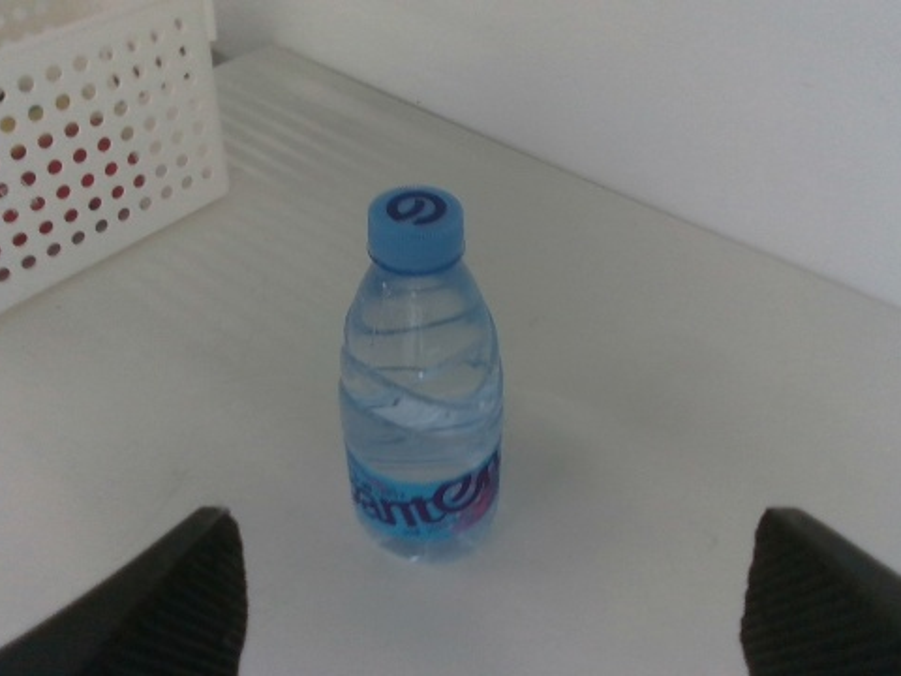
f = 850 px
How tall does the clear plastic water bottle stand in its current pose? It's 16.7 centimeters tall.
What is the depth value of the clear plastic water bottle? Its depth is about 28.6 centimeters.
